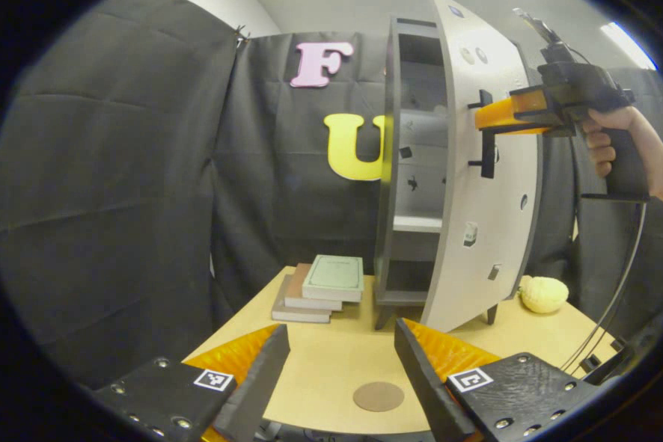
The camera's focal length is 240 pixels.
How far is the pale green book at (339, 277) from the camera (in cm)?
73.3
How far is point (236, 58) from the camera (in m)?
0.927
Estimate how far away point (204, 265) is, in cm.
89.2
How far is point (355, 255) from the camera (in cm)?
99.9
